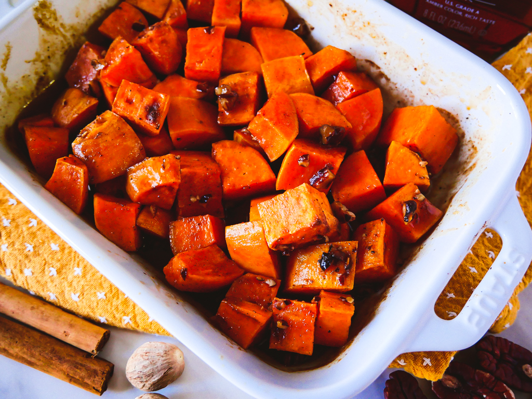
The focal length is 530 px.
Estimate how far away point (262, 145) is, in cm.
21.6
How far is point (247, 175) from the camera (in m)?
0.214
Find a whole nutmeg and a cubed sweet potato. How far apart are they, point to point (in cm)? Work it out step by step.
Whole nutmeg: at (155, 366), depth: about 22.1 cm
Cubed sweet potato: at (421, 134), depth: about 21.5 cm
Offset in the image plane: about 14.7 cm
Depth offset = 22.1 - 21.5 = 0.6 cm
Total distance = sqrt(offset in the image plane^2 + depth offset^2) = sqrt(14.7^2 + 0.6^2) = 14.7 cm
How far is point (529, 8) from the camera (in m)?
0.245
